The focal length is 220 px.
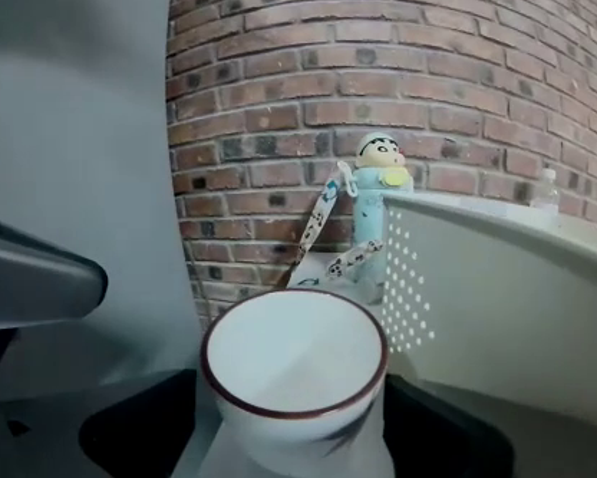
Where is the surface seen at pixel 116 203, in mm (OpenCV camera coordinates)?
(-288, -67, 287)

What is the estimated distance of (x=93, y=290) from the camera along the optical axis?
0.247 ft

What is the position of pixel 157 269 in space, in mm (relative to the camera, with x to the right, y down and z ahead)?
(-278, 53, 376)

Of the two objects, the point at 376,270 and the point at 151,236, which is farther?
the point at 151,236

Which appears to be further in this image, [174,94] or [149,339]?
[174,94]

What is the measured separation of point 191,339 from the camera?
0.469m

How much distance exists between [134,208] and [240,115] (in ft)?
0.925

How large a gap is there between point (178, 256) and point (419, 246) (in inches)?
18.56

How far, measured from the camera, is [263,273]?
517 mm

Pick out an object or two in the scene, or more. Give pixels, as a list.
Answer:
- basket (574, 325)

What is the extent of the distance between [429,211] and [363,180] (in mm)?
195

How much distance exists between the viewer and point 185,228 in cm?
52.1

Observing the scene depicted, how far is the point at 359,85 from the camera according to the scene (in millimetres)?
379

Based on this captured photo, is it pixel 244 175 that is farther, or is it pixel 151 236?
pixel 244 175

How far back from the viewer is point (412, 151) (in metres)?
0.394

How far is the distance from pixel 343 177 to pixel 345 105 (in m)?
0.200

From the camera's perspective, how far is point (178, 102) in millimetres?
439

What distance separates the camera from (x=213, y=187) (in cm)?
48.0
